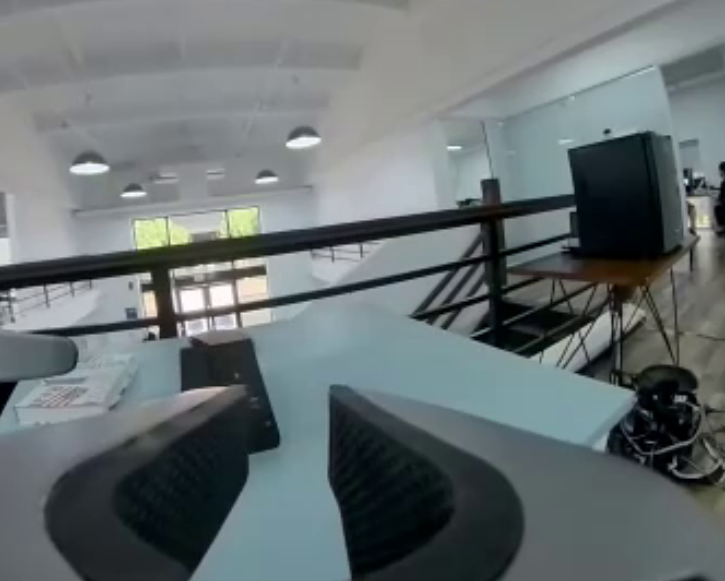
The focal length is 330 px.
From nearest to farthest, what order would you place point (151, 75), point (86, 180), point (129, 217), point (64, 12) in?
point (64, 12) < point (151, 75) < point (86, 180) < point (129, 217)

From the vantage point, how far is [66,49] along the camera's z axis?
7.398 ft

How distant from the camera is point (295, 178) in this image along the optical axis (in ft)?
22.791

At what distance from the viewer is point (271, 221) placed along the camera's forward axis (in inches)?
283.57

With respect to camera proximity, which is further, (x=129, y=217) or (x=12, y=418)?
(x=129, y=217)

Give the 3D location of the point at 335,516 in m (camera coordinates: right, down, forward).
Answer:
(-0.018, 0.231, 0.317)

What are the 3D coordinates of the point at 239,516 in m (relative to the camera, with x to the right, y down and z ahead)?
(-0.115, 0.243, 0.308)

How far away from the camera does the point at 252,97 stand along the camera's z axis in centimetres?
466.7

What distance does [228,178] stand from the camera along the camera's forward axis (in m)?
6.463

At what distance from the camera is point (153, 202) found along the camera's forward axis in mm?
5892

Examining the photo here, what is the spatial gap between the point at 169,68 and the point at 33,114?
2596mm

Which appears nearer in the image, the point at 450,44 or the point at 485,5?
the point at 485,5

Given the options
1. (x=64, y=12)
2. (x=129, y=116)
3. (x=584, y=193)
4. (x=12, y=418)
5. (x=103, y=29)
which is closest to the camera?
(x=12, y=418)

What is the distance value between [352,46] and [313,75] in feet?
2.532

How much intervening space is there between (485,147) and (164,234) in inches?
256.04

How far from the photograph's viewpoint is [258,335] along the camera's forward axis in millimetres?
871

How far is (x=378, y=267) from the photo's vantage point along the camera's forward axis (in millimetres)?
2945

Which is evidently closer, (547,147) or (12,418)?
(12,418)

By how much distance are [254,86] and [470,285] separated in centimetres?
427.9

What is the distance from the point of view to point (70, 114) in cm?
341.0

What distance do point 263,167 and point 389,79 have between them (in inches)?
143.42

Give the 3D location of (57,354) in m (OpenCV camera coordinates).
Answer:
(-0.174, 0.047, 0.144)

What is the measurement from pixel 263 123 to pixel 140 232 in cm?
360.1
